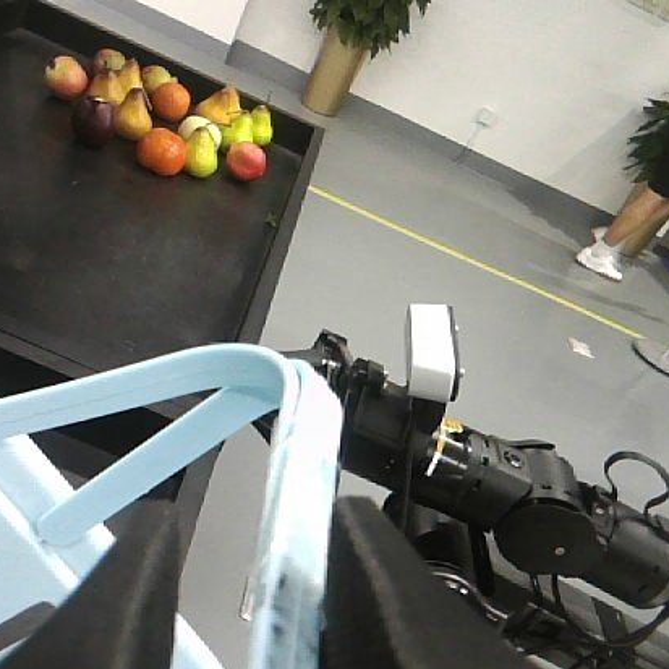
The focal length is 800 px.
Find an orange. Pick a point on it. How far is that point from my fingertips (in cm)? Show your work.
Where the fingertips would meet: pixel (259, 552), depth ≈ 12.0 cm
Orange: pixel (162, 146), depth ≈ 141.9 cm
Forward = object depth − fingertip depth = 141.9 − 12.0 = 129.9 cm
Right of the fingertips ≈ -16.8 cm
Down from the fingertips ≈ -39.4 cm
Distance = √(forward² + right² + down²) = √(129.9² + (-16.8)² + (-39.4)²) = 136.8 cm
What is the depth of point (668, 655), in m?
0.563
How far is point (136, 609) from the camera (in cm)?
8.5
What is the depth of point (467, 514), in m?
0.499
